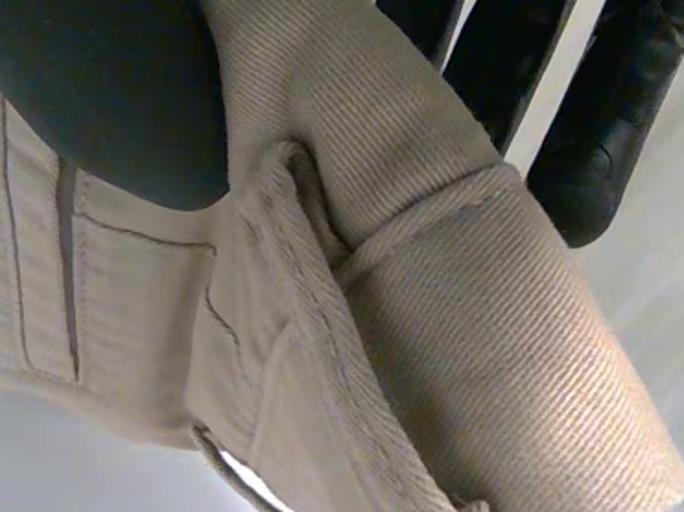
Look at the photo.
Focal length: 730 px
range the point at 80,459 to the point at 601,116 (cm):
39.0
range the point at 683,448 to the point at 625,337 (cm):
9.0
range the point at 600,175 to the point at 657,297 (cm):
50.1
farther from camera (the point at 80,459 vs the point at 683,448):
point at 683,448
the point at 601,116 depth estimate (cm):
11.4
